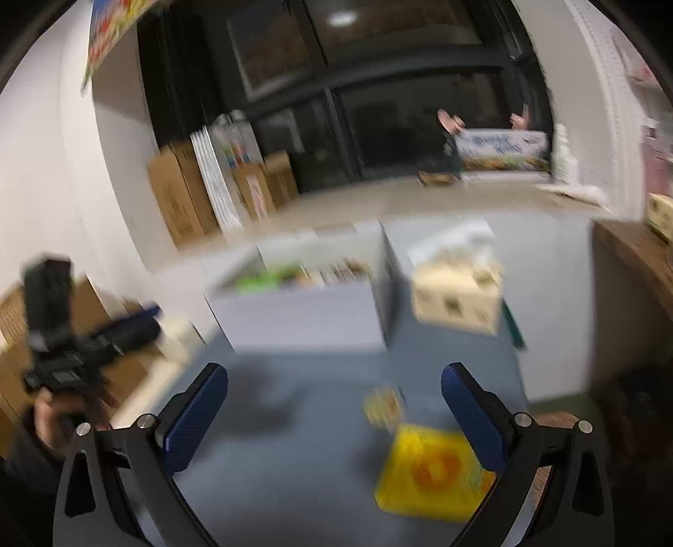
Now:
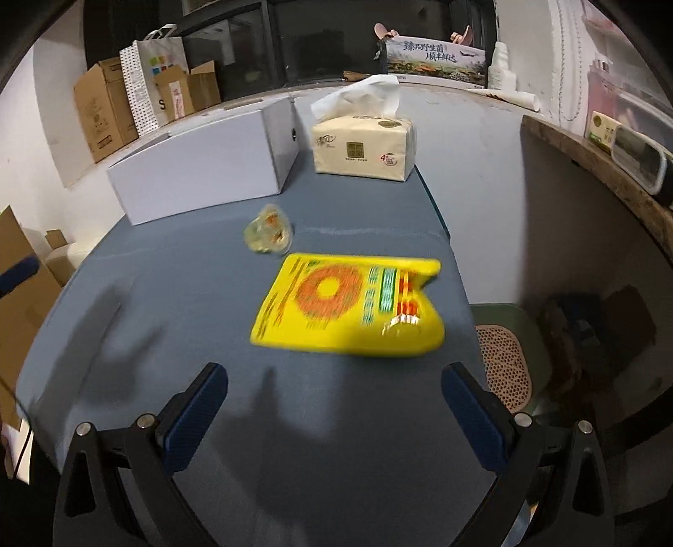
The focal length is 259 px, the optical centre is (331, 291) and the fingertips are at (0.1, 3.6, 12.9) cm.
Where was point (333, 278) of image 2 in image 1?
[441, 464]
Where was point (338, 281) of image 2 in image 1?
[444, 468]
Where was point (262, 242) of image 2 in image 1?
[378, 414]
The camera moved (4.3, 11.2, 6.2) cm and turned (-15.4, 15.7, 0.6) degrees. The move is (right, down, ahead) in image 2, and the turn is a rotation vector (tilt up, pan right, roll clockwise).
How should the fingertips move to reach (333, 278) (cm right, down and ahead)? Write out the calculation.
Match in image 1: (441, 464)
Lens distortion: too large to triangulate
Estimated depth ≈ 18.1 cm
Right of the camera = (x - centre x) × depth / focal length = (333 - 331) × 18.1 / 259 = 0.1 cm
Down from the camera = (y - centre y) × depth / focal length = (278 - 291) × 18.1 / 259 = -0.9 cm
From the fingertips = (right, down, depth) - fingertips = (0.1, -0.9, 18.1) - (0.1, 3.6, 12.9) = (0.0, -4.5, 5.2) cm
Is that point where the fingertips would close? no
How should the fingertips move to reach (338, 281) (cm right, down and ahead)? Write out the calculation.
Match in image 1: (444, 468)
Lens distortion: too large to triangulate
Estimated depth ≈ 17.7 cm
Right of the camera = (x - centre x) × depth / focal length = (338 - 331) × 17.7 / 259 = 0.5 cm
Down from the camera = (y - centre y) × depth / focal length = (281 - 291) × 17.7 / 259 = -0.7 cm
From the fingertips = (right, down, depth) - fingertips = (0.5, -0.7, 17.7) - (0.1, 3.6, 12.9) = (0.4, -4.3, 4.8) cm
Is that point where the fingertips would close? no
